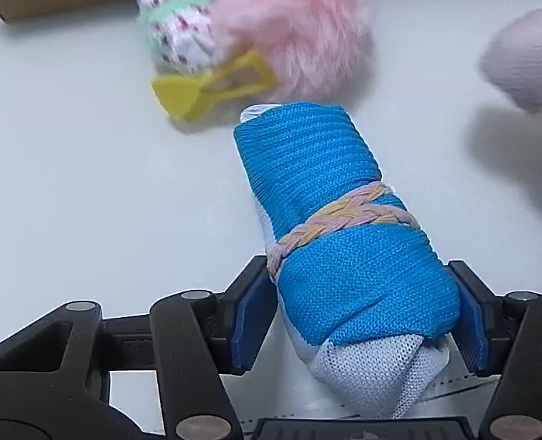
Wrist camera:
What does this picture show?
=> A black gripper is positioned around a rolled-up blue and white fabric bundle tied with a braided band on a white surface, with a fluffy pink item and a yellow object behind it.
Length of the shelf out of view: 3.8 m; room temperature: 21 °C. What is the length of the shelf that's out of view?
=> 3.8 m
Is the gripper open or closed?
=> The gripper is open, with its fingers apart on either side of an object.
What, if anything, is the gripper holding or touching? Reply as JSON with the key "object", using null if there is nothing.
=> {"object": "rolled-up blue and white fabric bundle"}
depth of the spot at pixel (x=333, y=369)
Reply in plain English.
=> Maybe 12.1 centimeters.
